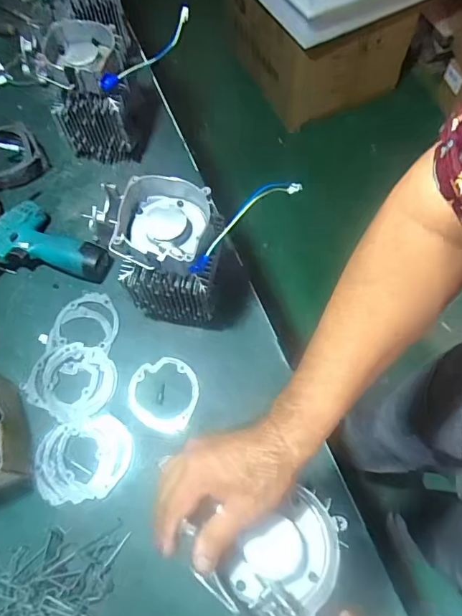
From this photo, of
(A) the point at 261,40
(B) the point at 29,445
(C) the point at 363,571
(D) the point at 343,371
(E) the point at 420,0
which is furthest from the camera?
(A) the point at 261,40

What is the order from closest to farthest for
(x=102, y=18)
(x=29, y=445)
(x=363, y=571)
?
1. (x=363, y=571)
2. (x=29, y=445)
3. (x=102, y=18)

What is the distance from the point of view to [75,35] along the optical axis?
68.7 cm

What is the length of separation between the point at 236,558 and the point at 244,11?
1.742 m

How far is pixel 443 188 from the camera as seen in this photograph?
307 millimetres

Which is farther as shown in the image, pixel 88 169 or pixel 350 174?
pixel 350 174

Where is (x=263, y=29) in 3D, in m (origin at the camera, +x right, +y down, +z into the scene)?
(0.117, -1.011, 1.647)

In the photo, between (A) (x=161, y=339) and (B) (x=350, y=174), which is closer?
(A) (x=161, y=339)

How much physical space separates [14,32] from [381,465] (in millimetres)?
1216

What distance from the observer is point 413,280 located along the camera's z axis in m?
0.339

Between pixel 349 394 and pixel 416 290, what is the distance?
96 mm

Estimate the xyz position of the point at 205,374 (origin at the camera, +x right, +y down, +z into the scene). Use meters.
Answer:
(-0.038, 0.097, 0.672)

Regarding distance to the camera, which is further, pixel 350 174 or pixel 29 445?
pixel 350 174

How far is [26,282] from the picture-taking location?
2.409 ft

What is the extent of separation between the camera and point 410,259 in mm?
336

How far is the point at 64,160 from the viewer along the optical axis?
0.832m

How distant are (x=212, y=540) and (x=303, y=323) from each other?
1.434 metres

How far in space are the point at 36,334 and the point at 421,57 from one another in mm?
1846

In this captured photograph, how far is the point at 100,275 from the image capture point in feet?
2.323

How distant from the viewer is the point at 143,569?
1.906ft

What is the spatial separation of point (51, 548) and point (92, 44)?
718 millimetres

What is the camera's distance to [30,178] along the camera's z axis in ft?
2.655

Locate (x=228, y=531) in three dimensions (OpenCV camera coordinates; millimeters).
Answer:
(-3, 184, 386)
